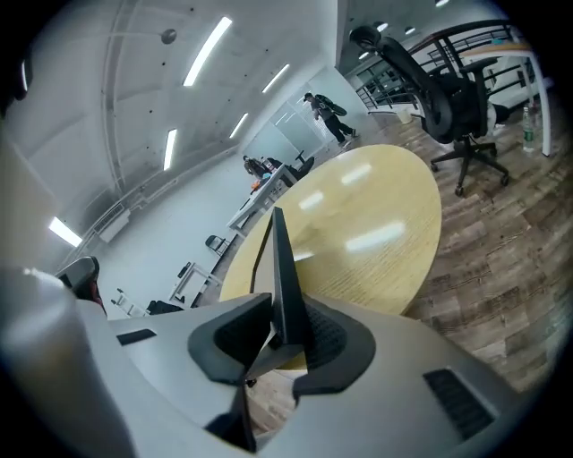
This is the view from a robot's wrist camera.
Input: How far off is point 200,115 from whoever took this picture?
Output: 3.12 m
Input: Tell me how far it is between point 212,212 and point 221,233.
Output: 0.80 m
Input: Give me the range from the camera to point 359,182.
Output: 0.25 m
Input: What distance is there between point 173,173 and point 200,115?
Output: 2.02 m
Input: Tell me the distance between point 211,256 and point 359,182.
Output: 4.59 m
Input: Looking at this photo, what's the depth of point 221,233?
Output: 4.44 m
